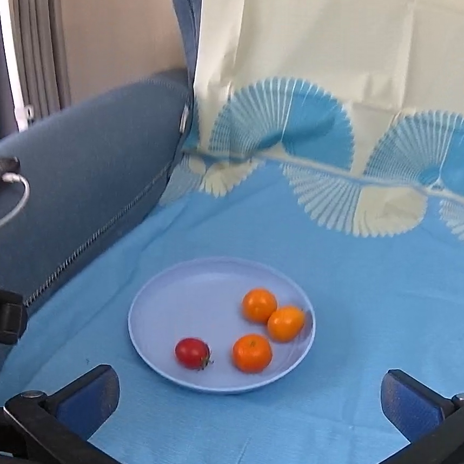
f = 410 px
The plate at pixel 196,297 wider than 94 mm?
Yes
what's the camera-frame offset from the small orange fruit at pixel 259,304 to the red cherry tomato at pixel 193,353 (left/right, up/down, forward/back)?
Left: 63 mm; down: 43 mm; back: 51 mm
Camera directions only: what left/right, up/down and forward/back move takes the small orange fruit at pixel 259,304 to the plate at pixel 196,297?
Left: 71 mm; up: 6 mm; forward: 30 mm
